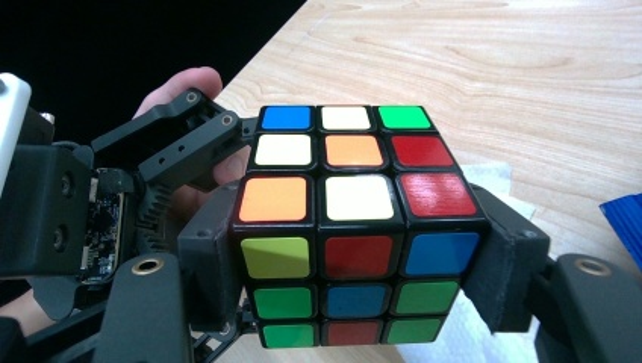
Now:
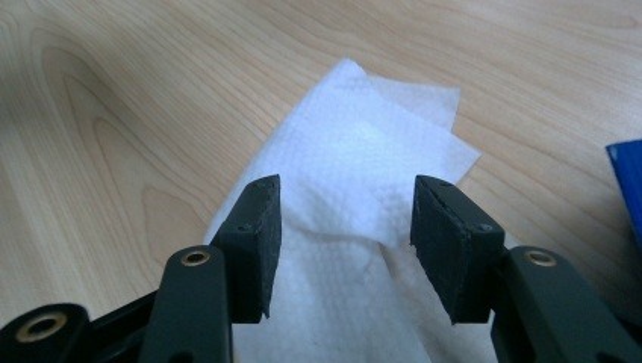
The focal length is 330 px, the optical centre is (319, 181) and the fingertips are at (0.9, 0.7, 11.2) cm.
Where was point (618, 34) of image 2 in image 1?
[632, 82]
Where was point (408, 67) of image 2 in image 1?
[467, 151]
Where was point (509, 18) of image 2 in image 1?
[537, 92]
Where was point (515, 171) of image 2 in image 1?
[565, 215]
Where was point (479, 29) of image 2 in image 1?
[514, 107]
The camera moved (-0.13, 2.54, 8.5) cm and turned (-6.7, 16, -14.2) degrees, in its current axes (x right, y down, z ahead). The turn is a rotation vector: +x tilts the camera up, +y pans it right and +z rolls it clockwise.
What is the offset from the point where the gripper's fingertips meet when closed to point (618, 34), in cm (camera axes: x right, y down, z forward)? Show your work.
Same point in image 1: (632, 82)
Lens distortion: small
Corrected for the turn = (632, 82) rotated by (6.7, -16, 14.2) degrees = (512, 120)
Parallax in x = 512 - 618 = -106 px
Pixels from centre = 512 - 319 = 193 px
Depth = (focal length × move right - pixels from centre × move ahead) / parallax = (330 × (-0.13) - 193 × 8.5) / (-106) = (-42.9 - 1640.5) / (-106) = -1683.4 / (-106) = 15.9 cm
Right of the camera = (x - centre x) × depth / focal length = (618 - 319) × 15.9 / 330 = 14.4 cm
Down from the camera = (y - centre y) × depth / focal length = (34 - 181) × 15.9 / 330 = -7.1 cm
Offset = (right, down, depth) - fingertips = (14.4, -7.1, 15.9) - (0.9, 0.7, 11.2) = (13.5, -7.8, 4.7) cm
Would closing now pinch that exact spot? no
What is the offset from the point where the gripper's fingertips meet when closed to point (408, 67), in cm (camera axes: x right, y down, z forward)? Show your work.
Same point in image 1: (467, 151)
Lens distortion: small
Corrected for the turn = (467, 151) rotated by (6.7, -16, 14.2) degrees = (375, 140)
Parallax in y = 140 - 67 = 73 px
Pixels from centre = 140 - 181 = -41 px
Depth = (focal length × move down - pixels from centre × move ahead) / parallax = (330 × 2.54 - (-41) × 8.5) / 73 = (838.2 - (-348.5)) / 73 = 1186.7 / 73 = 16.3 cm
Right of the camera = (x - centre x) × depth / focal length = (408 - 319) × 16.3 / 330 = 4.4 cm
Down from the camera = (y - centre y) × depth / focal length = (67 - 181) × 16.3 / 330 = -5.6 cm
Offset = (right, down, depth) - fingertips = (4.4, -5.6, 16.3) - (0.9, 0.7, 11.2) = (3.5, -6.3, 5.1) cm
Would closing now pinch that exact spot? no
